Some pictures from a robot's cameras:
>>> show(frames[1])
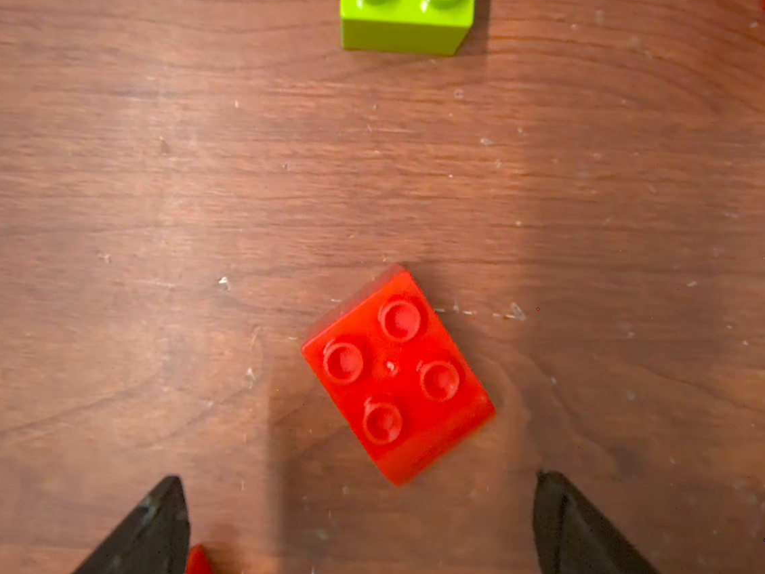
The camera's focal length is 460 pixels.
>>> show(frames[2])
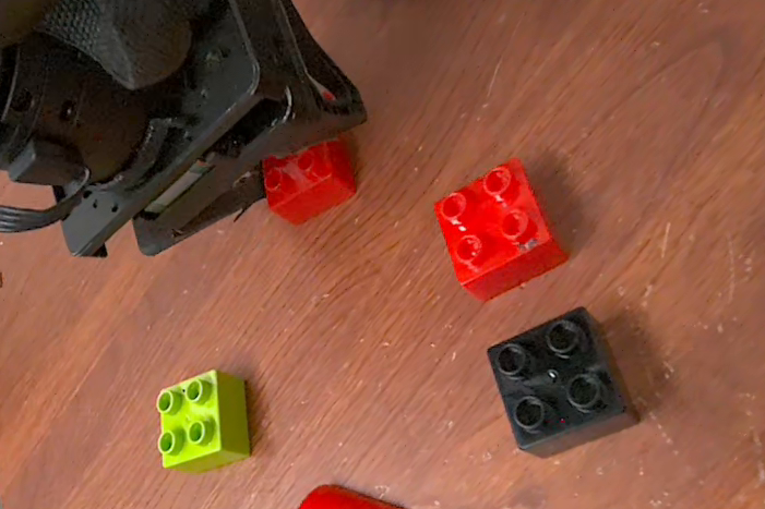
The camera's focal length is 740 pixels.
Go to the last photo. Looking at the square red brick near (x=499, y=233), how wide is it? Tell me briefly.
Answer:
3.1 centimeters or so.
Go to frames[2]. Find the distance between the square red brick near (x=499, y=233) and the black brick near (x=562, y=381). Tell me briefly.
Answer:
approx 5.0 centimeters
